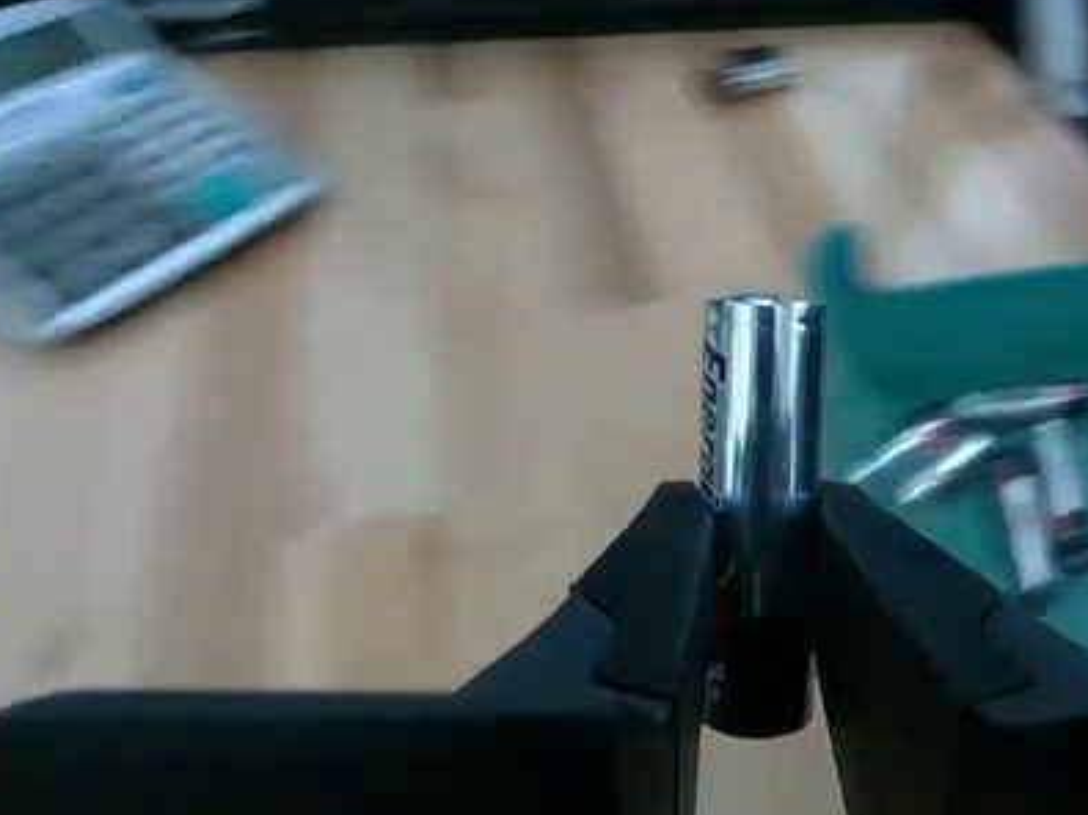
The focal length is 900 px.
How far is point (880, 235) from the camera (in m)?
0.386
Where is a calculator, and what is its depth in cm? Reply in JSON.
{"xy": [39, 155], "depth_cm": 34.2}
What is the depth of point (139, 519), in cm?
26.2
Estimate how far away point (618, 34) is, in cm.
49.2
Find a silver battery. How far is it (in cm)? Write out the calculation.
Location: (761, 326)
Edge pixels: (752, 616), (765, 297)
Span in the image = sqrt((765 - 752)^2 + (616 - 297)^2) = 319 px
Real span ≈ 3.6 cm
Distance = focal length * real span / span in the image = 900 * 3.6 / 319 = 10.2 cm
